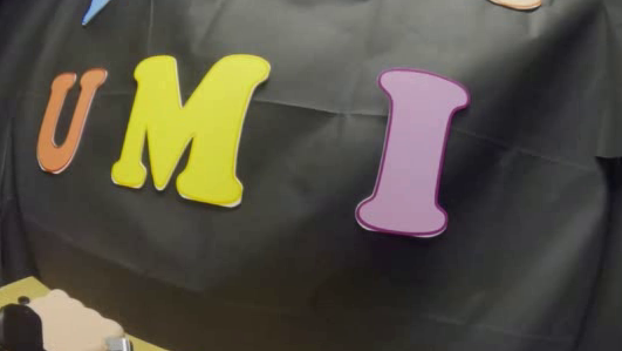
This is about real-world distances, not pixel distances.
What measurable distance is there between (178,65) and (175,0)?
20.0cm

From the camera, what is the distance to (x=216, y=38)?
2.365ft

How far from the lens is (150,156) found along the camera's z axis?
716mm

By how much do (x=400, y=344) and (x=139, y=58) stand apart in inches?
33.53

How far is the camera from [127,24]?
0.758 meters

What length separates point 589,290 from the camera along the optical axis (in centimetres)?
61.1

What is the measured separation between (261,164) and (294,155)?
0.061 m

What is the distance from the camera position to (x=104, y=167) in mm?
725

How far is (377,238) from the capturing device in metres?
0.652

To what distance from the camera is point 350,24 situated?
69.1 centimetres

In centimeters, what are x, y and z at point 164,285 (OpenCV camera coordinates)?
(-29.8, 22.6, 69.6)

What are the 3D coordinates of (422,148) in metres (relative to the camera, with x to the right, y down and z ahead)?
(0.189, -0.058, 0.648)

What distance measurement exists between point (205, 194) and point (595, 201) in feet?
2.535

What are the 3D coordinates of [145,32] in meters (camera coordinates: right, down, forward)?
(-0.375, -0.376, 0.750)

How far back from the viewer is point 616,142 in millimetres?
618

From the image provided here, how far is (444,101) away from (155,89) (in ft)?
1.824

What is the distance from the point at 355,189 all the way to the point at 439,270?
22.4 centimetres

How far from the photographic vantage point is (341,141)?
0.664 metres
